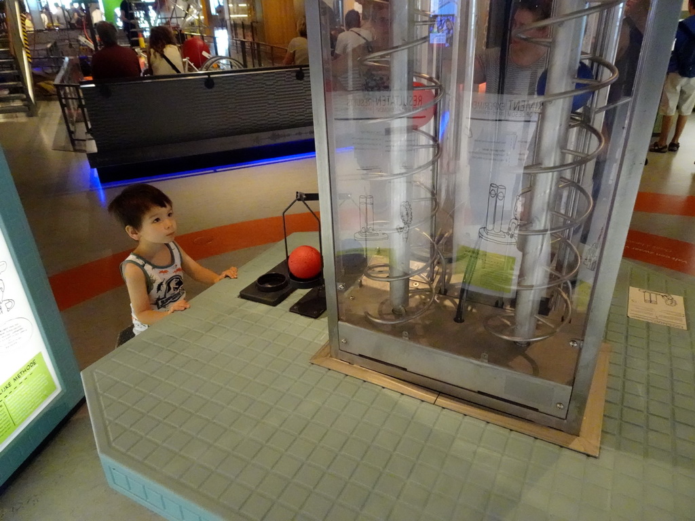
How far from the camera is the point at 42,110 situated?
555 cm

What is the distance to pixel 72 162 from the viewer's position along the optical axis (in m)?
3.33

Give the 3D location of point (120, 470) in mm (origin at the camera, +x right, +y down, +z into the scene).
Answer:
(-280, 259, 604)

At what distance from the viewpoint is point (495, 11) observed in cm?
59

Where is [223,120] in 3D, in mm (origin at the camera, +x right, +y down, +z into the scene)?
(-800, -906, 3166)

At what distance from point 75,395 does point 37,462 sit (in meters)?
0.14

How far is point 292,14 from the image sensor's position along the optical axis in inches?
190

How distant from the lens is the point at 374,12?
596 millimetres

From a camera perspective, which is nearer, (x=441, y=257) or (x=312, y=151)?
(x=441, y=257)

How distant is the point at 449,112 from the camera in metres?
0.67

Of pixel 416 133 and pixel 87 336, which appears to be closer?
pixel 416 133

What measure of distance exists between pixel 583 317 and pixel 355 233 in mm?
322

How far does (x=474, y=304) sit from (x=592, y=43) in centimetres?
37

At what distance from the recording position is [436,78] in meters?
0.67

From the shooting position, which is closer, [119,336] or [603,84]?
[603,84]

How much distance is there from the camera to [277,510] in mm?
531

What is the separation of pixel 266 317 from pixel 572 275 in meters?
0.52

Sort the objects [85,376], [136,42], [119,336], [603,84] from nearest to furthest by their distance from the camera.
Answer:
[603,84], [85,376], [119,336], [136,42]

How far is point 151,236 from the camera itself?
1.12m

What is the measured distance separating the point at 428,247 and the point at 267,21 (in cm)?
507

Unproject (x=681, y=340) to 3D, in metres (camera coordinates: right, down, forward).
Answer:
(0.56, 0.13, 0.82)

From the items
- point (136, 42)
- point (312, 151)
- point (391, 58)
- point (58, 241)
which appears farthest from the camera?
point (136, 42)

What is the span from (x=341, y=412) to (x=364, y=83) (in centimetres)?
43
